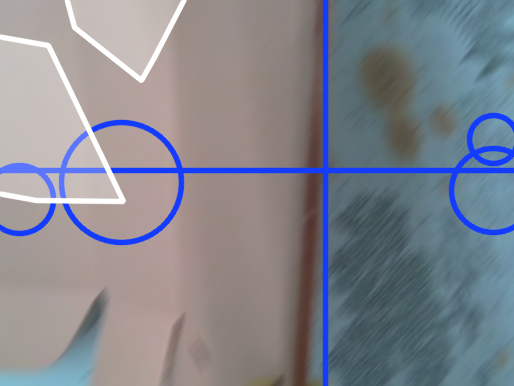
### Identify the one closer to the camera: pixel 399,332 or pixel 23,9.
Looks like pixel 23,9.

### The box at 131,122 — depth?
I'd say 0.180m.

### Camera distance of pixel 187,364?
Roughly 0.172m.

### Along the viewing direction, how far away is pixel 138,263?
I'd estimate 0.189m.

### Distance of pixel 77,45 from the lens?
Estimated at 0.180m.

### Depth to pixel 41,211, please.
The depth is 0.192m.

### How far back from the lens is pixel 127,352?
Depth: 0.191m.

